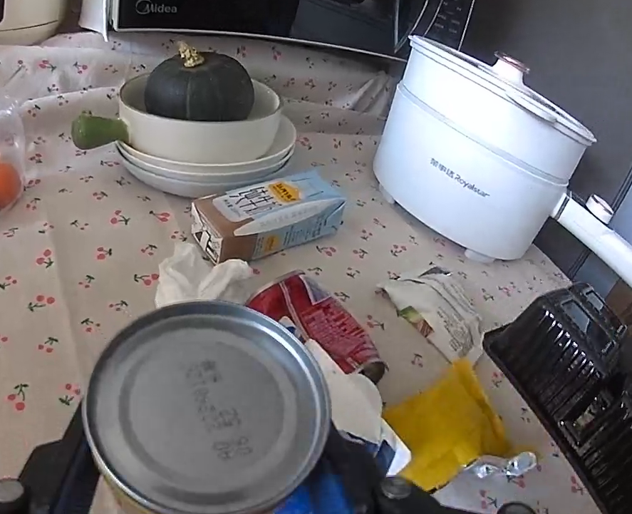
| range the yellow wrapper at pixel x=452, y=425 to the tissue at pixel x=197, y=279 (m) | 0.177 |
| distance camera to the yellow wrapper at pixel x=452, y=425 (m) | 0.235 |
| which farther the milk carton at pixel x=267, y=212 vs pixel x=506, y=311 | pixel x=506, y=311 |
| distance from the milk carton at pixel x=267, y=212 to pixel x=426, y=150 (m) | 0.190 |
